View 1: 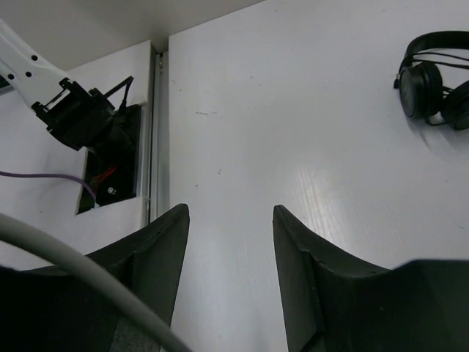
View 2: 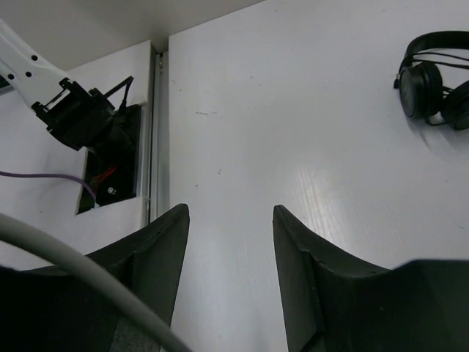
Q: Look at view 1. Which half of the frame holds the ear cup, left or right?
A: right
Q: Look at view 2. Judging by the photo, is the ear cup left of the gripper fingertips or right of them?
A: right
